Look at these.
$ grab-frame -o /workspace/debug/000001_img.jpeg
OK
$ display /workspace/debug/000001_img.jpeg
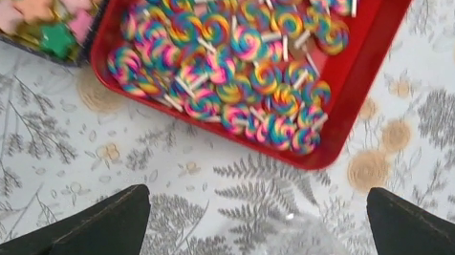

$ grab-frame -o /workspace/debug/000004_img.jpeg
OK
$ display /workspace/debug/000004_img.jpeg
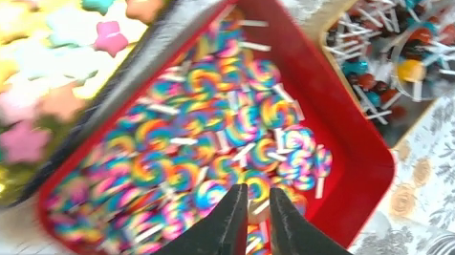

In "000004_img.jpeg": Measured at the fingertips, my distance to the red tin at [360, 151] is 181 millimeters.
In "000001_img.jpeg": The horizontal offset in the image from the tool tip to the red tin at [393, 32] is 96 millimeters right.
